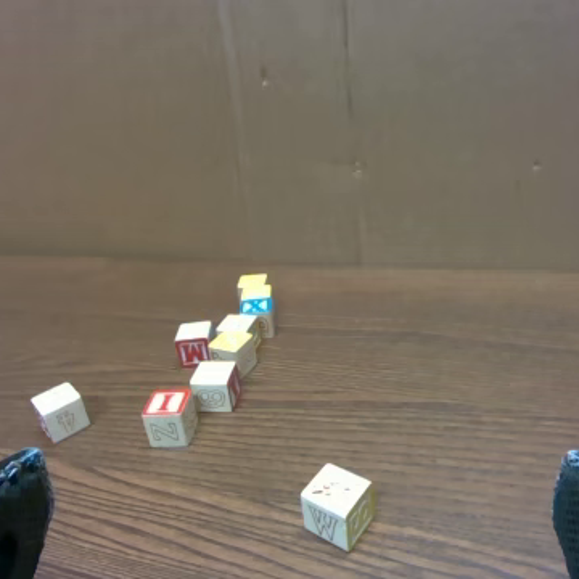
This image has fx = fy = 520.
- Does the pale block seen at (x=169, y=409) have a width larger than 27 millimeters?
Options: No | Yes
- Yes
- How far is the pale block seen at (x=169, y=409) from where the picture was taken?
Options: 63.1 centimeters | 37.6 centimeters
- 37.6 centimeters
